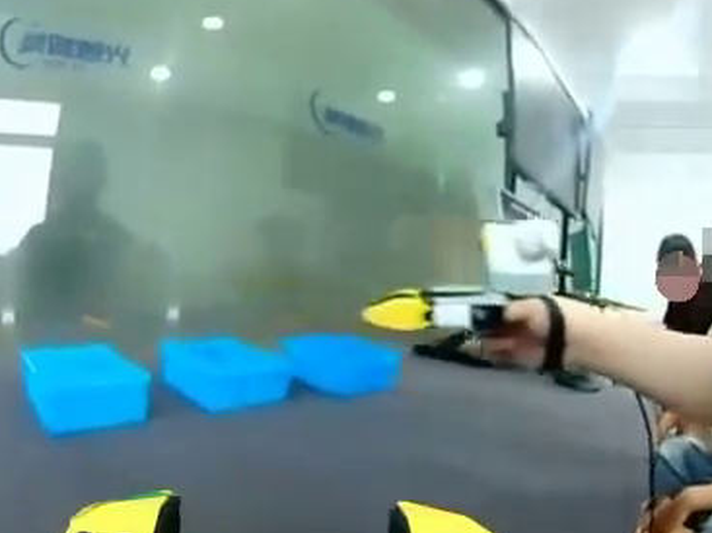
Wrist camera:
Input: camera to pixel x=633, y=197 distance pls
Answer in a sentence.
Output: Seen from the camera, pixel x=633, y=197 lies at a depth of 2106 millimeters.
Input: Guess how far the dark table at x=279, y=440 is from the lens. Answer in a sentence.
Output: From the look of it, the dark table at x=279, y=440 is 378 millimeters from the camera.
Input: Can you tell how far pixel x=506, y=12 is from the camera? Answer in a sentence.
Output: Pixel x=506, y=12 appears at a camera distance of 1520 millimeters.
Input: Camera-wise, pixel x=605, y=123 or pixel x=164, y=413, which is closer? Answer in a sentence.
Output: In the depth comparison of pixel x=605, y=123 and pixel x=164, y=413, the closer one is pixel x=164, y=413.
